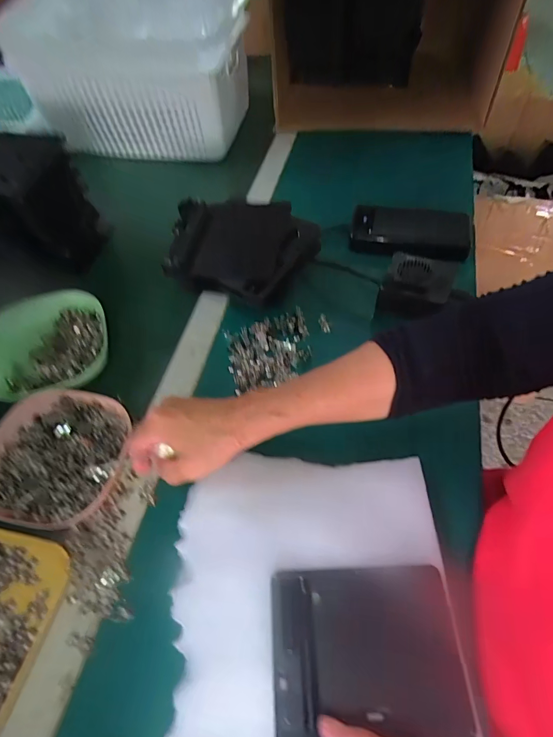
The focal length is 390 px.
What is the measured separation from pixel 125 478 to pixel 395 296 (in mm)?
352

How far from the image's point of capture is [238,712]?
24.1cm

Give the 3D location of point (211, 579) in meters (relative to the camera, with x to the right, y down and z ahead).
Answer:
(-0.054, 0.176, 0.301)

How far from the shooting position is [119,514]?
0.341 m

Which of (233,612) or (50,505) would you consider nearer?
(233,612)

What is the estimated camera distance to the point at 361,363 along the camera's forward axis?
1.053 ft

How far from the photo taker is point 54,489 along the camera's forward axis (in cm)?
34.7

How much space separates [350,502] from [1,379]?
0.394 metres

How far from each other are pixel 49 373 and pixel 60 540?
0.200m

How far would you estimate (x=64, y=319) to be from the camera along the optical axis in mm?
489

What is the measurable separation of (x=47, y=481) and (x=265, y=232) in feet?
1.123

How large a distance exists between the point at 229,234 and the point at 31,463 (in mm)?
313

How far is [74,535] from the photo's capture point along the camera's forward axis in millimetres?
326

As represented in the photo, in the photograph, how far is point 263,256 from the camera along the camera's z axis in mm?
461

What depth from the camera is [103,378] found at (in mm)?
449

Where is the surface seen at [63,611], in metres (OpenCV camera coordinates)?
(-0.173, 0.199, 0.295)

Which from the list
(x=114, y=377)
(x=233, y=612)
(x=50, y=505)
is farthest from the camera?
(x=114, y=377)

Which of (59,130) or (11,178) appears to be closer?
(11,178)

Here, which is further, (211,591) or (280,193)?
(280,193)

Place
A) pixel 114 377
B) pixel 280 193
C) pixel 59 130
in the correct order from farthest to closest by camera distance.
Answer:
1. pixel 280 193
2. pixel 59 130
3. pixel 114 377

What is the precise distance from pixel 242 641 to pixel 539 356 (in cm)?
30.8

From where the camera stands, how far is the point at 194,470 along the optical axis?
315 mm

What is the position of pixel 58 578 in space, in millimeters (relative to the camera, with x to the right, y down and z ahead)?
(-190, 185, 320)
